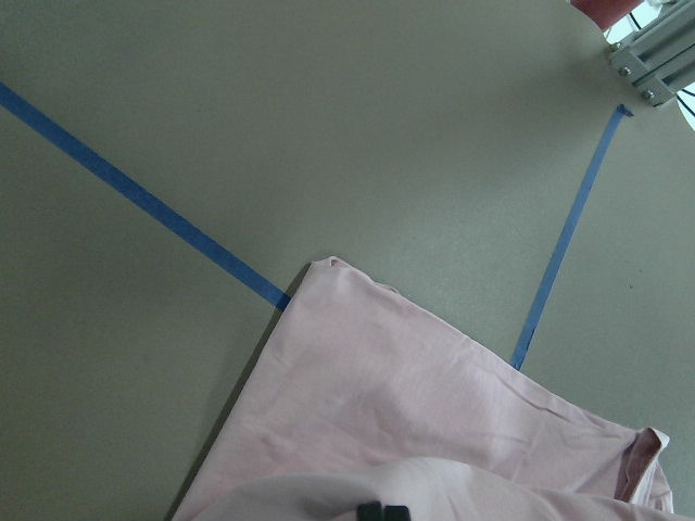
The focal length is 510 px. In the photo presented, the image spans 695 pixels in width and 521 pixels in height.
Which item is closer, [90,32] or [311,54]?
[90,32]

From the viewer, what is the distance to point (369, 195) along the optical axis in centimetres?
33.8

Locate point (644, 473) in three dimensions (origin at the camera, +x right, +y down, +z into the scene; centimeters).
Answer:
(21.4, 15.2, 36.3)

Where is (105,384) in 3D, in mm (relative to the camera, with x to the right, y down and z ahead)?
(-119, 60, 249)

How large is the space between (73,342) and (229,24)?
8.69 inches

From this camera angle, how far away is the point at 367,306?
31.5cm

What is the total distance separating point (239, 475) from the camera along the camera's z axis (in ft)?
0.86

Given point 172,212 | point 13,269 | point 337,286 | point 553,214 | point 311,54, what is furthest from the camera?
point 553,214

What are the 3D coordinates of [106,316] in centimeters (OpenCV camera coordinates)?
(-12.3, 2.7, 25.7)

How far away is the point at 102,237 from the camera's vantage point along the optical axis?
10.51 inches

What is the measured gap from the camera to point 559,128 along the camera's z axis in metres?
0.43

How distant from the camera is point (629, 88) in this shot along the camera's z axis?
483mm

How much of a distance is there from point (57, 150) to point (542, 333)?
0.33 meters

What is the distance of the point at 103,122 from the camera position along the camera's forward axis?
0.28 m

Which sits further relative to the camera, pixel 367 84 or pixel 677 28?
pixel 677 28

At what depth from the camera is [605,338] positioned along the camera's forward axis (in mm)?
386

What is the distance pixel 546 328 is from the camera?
36.7 cm

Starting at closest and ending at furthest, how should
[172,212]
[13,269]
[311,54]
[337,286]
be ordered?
[13,269]
[172,212]
[337,286]
[311,54]

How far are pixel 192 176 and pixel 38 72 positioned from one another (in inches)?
3.87

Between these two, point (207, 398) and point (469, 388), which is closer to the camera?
point (207, 398)

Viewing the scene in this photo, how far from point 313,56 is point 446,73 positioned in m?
0.11

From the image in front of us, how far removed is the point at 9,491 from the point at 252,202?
18.5cm

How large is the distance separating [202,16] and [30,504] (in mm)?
290
